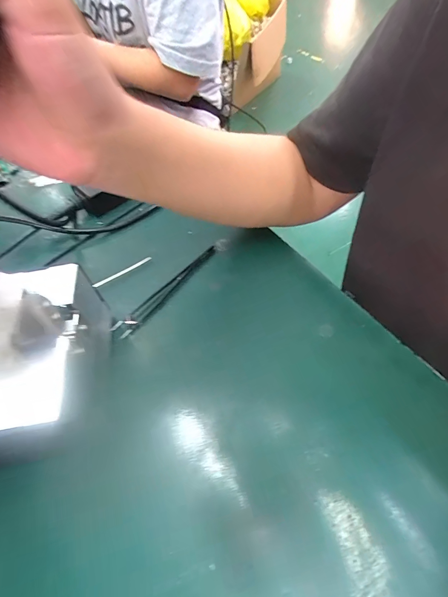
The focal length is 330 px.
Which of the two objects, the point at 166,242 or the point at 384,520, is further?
the point at 166,242

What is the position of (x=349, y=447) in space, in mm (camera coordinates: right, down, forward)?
(98, 116, 253)

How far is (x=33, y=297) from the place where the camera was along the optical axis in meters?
0.220

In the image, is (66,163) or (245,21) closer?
(66,163)

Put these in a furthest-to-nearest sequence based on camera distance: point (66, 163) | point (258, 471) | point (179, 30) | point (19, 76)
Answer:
point (179, 30) → point (258, 471) → point (66, 163) → point (19, 76)

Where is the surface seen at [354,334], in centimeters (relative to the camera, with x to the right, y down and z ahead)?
(11.5, 3.2, 28.8)

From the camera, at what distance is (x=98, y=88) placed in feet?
0.506

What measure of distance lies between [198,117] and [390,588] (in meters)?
0.834

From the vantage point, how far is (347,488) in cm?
23.8

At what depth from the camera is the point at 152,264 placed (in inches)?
13.89

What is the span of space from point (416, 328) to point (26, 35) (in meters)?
0.354

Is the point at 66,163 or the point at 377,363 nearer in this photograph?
the point at 66,163

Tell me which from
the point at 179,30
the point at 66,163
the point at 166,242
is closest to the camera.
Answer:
the point at 66,163

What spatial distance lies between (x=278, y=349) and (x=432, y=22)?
24.9 cm

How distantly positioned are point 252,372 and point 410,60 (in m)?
0.257

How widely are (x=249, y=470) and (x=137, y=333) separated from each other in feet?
0.502

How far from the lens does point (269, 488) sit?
0.248 m

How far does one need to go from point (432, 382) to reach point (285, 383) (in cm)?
11.5

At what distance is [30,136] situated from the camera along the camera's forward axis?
0.166 metres

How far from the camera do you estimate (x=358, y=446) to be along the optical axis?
252 millimetres

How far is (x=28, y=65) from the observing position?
0.470 feet

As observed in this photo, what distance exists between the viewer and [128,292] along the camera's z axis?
0.334 meters

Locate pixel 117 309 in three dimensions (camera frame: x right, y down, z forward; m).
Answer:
(-0.106, 0.011, 0.324)
